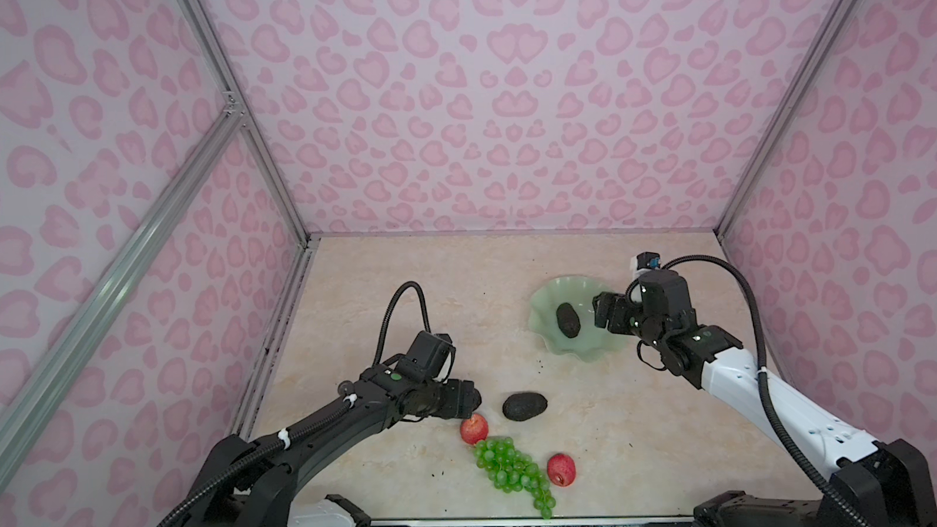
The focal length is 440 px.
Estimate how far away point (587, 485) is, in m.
0.821
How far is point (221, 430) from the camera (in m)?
0.931
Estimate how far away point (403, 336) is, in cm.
69.0
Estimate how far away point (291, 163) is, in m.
1.092
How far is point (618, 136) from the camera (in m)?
1.044
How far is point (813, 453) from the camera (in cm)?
45.1
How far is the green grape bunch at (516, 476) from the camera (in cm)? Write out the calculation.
Edges: (482, 440), (551, 513)
Real size: about 17.2 cm
Size in the image = sqrt((551 - 482)^2 + (513 - 440)^2) = 100 px
Depth = focal length * real size / size in the image = 440 * 17.2 / 100 = 75.7 cm
